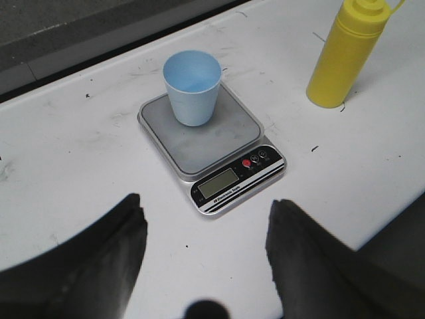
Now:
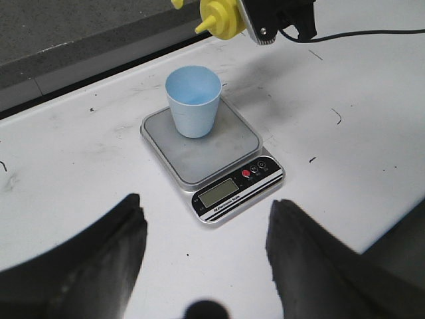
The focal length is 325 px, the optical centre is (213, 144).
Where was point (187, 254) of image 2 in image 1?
[186, 246]
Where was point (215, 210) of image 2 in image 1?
[215, 201]
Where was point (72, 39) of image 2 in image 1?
[64, 21]
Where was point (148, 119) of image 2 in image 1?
[145, 106]
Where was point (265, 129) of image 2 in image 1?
[266, 116]
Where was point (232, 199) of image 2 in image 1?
[232, 190]
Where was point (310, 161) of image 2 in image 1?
[312, 150]
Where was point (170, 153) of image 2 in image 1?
[169, 142]
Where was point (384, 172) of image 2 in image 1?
[387, 161]
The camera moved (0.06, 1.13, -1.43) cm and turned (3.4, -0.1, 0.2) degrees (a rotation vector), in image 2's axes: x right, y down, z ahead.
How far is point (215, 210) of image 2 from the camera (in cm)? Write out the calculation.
In image 1: (215, 201)
Lens distortion: small
With the camera's turn undone = (215, 201) rotated by (-3.4, 0.1, -0.2) degrees = (216, 221)
Disparity in y = 221 - 210 = 11 px
Pixels from centre = 221 - 144 = 77 px
Depth = (focal length × move down - pixels from centre × move ahead) / disparity = (325 × 1.13 - 77 × (-1.43)) / 11 = (367.25 - (-110.11)) / 11 = 477.36 / 11 = 43.4 cm
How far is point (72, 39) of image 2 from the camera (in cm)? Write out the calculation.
In image 1: (64, 21)
Lens distortion: small
With the camera's turn undone = (64, 21) rotated by (-3.4, 0.1, -0.2) degrees = (67, 43)
Disparity in x = 67 - 72 = -5 px, too small to triangulate
Estimated depth ≈ 51.5 cm
